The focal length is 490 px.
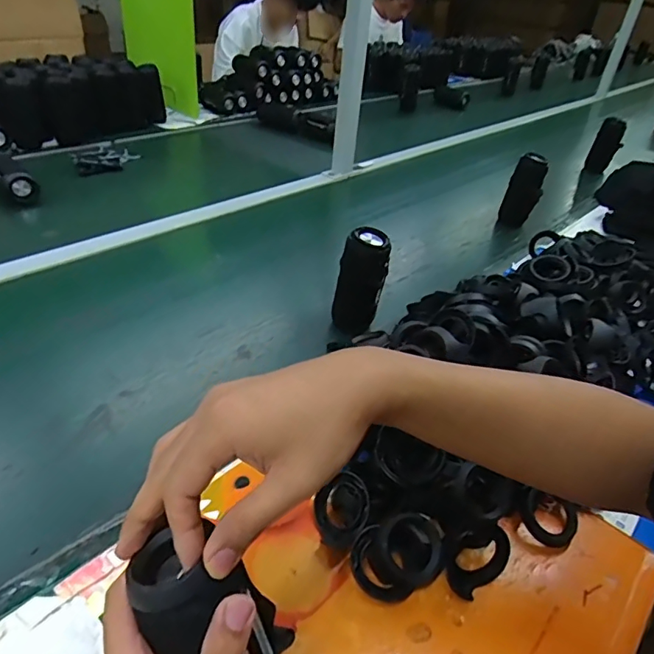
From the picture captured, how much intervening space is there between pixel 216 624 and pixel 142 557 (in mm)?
63

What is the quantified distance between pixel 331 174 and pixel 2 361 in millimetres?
888

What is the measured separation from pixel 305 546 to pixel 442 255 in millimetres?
734

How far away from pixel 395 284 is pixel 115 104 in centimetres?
104.9

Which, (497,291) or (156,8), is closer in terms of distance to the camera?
(497,291)

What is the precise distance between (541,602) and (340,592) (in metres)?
0.178

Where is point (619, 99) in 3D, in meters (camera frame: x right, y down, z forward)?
(1.269, -0.990, 2.147)

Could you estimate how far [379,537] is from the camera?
1.437 feet

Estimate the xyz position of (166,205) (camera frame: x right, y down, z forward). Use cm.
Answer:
(-52.2, -39.3, 160.3)

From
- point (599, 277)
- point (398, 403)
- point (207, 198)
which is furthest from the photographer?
point (207, 198)

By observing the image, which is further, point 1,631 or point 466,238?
point 466,238

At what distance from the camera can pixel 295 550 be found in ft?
1.494

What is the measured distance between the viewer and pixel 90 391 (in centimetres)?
61.9

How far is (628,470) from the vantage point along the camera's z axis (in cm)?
34.8

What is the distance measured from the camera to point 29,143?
127.9 centimetres

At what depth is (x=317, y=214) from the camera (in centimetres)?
127.6

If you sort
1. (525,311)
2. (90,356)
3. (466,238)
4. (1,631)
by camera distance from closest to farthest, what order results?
(1,631), (525,311), (90,356), (466,238)

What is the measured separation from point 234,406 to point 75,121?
136.8 centimetres

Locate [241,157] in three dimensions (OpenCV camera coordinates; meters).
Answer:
(-0.261, -0.521, 1.516)

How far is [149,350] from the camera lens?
0.696 m

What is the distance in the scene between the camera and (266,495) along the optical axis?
10.78 inches

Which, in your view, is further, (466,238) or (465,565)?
(466,238)

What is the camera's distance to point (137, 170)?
151.5cm
